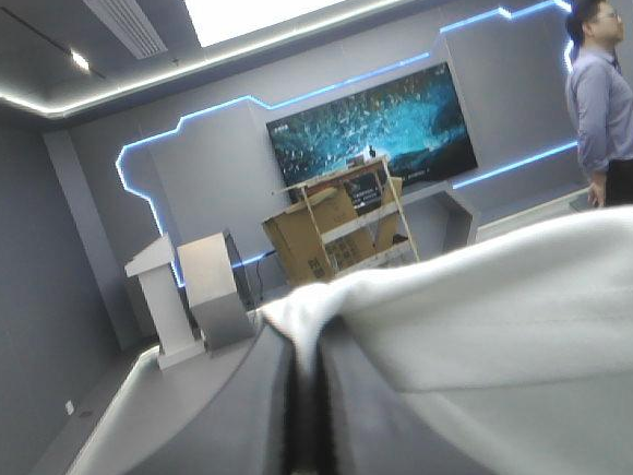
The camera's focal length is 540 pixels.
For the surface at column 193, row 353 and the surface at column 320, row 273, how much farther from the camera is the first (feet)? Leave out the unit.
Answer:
2.3
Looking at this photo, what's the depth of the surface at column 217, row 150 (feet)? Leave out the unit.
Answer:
16.1
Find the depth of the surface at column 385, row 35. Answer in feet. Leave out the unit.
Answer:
16.4
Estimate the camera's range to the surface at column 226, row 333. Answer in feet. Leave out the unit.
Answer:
15.9
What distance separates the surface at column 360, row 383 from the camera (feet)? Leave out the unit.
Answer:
0.3
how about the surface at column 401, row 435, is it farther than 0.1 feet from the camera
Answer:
yes
